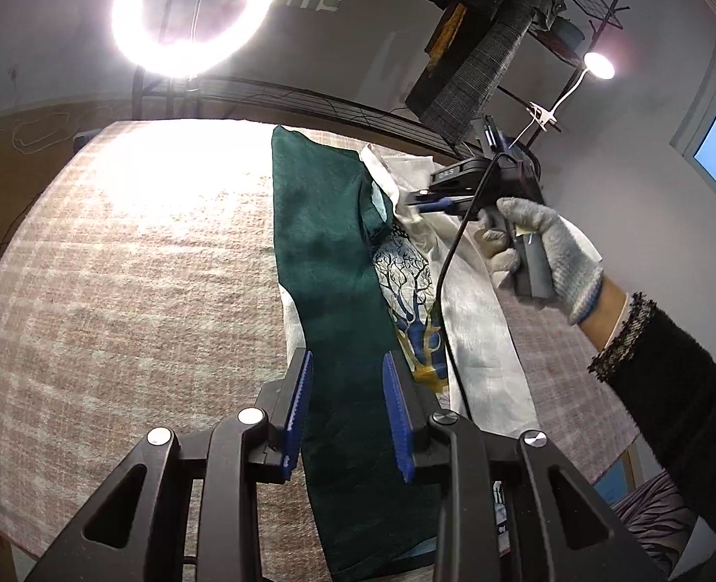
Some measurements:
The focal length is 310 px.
more distant of the plaid-covered table near 136,291 / the point at 385,130 ... The point at 385,130
the point at 350,372 distance from viewpoint ... 10 inches
camera-to-point at 443,461 distance ... 3 inches
the point at 557,185 depth value ... 52 inches
depth offset the point at 307,50 relative to the point at 507,487 ... 40 inches
the point at 557,185 → the plaid-covered table near 136,291 length ... 71 inches
